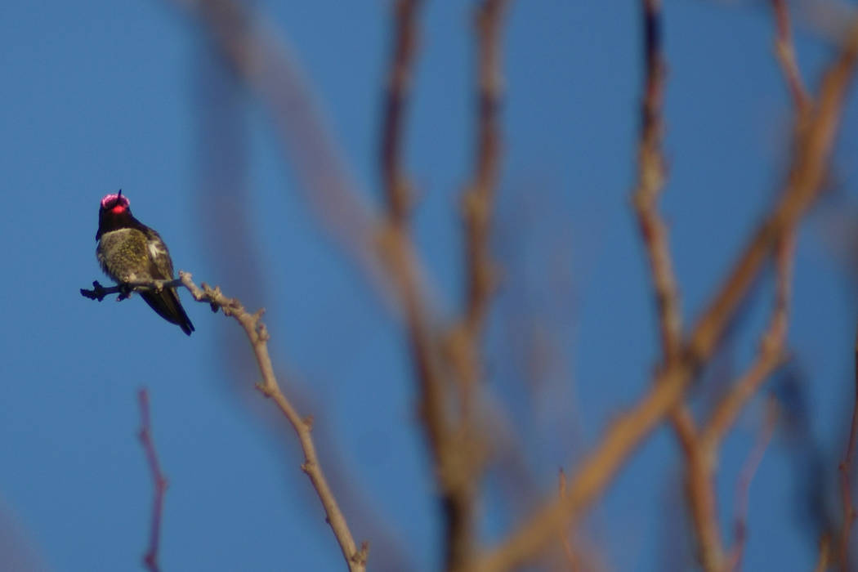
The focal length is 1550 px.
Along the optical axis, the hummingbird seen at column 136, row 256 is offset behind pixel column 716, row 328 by 45 centimeters.
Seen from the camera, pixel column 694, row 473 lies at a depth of 33 centimeters.
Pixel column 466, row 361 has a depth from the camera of 32 centimeters.
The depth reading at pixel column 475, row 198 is 32 centimeters.
